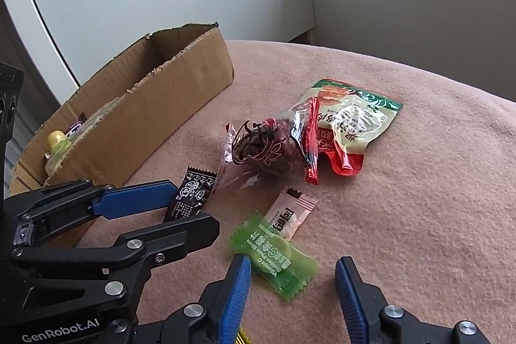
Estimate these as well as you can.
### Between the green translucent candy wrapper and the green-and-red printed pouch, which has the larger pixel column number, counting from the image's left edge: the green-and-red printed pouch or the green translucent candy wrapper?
The green-and-red printed pouch.

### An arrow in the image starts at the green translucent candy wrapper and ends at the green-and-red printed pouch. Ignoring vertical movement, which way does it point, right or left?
Right.

